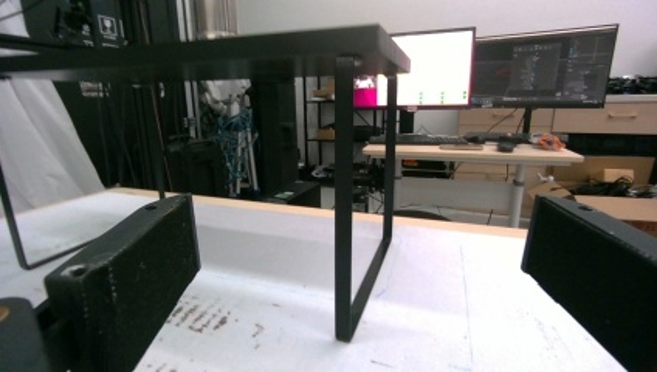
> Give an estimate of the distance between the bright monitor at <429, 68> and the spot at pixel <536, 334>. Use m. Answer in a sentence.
They're about 1.52 m apart.
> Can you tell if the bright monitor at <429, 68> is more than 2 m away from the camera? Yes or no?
no
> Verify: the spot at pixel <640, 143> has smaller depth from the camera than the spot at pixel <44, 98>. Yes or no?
no
